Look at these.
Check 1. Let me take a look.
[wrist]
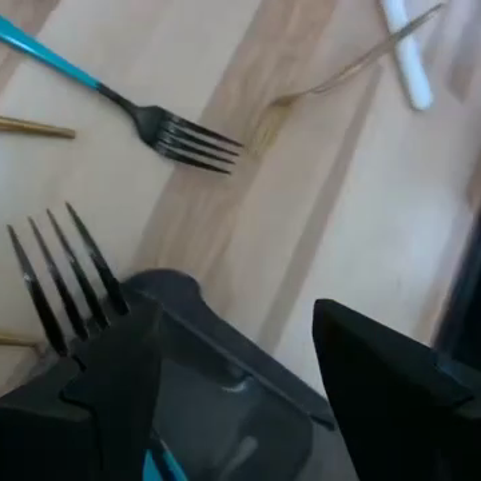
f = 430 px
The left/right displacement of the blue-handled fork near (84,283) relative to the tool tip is 6.6cm to the left.
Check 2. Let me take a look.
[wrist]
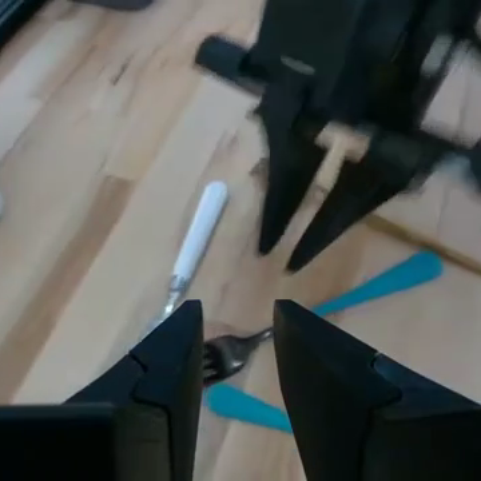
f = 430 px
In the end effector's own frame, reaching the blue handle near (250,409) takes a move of 1.9cm to the right, 12.0cm down and 10.7cm forward.
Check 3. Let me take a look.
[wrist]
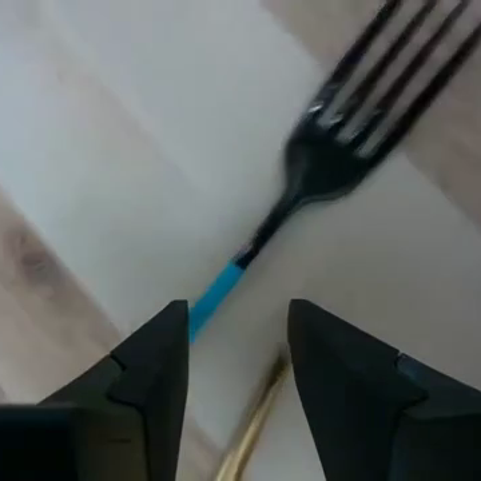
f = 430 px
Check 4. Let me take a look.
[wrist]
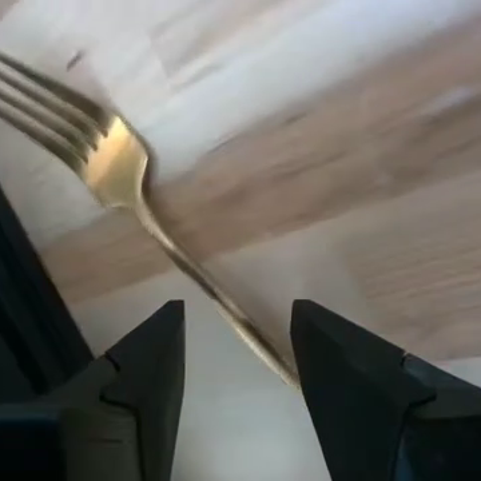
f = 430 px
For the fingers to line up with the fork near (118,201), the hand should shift 3.6cm to the left.
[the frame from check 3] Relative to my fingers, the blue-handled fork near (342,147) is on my right.
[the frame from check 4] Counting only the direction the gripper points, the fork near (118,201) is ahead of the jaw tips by 3.6cm.
